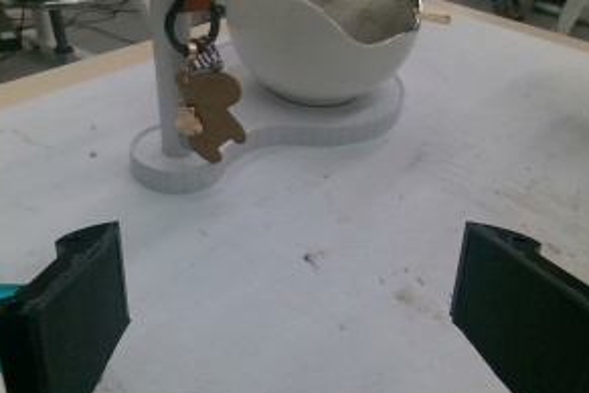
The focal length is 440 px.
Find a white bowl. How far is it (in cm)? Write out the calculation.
Location: (308, 57)
Endpoints: (237, 52), (407, 52)
Size in pixels = 407 − 237 = 170 px
True size ≈ 11.3 cm
Depth = focal length × true size / size in pixels = 440 × 11.3 / 170 = 29.2 cm
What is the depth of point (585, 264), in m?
0.245
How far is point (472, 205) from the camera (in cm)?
27.5
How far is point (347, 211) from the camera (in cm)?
26.2
